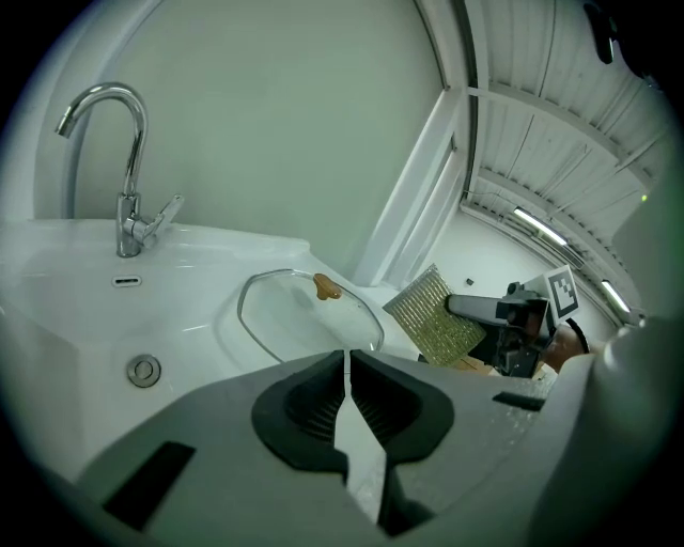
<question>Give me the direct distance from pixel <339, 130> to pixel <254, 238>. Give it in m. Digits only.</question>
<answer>0.592</answer>
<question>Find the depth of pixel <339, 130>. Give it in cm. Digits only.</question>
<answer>57.4</answer>
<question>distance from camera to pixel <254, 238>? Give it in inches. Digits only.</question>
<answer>17.2</answer>
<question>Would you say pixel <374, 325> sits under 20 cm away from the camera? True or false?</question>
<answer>False</answer>
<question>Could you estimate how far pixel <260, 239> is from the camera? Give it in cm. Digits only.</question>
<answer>45.0</answer>
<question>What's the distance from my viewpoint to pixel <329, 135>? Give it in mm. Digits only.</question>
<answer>558</answer>
